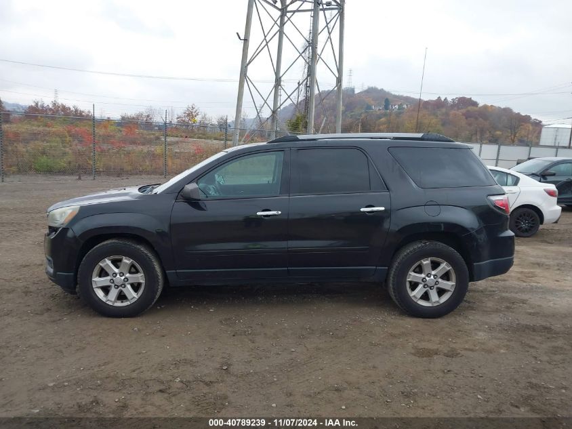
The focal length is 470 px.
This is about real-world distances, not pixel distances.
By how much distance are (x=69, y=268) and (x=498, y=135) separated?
135 feet

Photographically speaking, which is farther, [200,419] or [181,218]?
[181,218]

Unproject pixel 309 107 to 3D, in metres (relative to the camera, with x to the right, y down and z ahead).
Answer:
(0.89, -4.09, 18.08)

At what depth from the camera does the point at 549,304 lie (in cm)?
538

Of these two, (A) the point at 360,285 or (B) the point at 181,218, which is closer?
(B) the point at 181,218

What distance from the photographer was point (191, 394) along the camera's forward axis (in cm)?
339

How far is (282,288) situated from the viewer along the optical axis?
18.9 ft

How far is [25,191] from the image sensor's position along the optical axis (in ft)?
44.8

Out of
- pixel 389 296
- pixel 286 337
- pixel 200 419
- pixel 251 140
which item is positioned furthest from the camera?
pixel 251 140

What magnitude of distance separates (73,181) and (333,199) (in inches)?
535

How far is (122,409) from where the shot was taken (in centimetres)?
320

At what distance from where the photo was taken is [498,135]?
3992 cm

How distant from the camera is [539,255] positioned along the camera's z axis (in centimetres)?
793

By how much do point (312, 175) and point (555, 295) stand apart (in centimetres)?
339

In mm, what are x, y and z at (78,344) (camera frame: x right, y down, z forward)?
(-1825, 1147, 4173)

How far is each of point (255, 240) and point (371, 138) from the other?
5.54ft

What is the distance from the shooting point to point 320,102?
20.2 m

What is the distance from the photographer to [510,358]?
13.2 ft

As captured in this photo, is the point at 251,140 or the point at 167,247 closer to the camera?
the point at 167,247

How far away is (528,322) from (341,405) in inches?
103

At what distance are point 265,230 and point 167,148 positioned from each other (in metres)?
15.6

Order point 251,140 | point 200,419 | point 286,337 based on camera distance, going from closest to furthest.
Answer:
point 200,419 < point 286,337 < point 251,140

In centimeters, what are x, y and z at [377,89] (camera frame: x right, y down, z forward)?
(814, -1113, 4224)
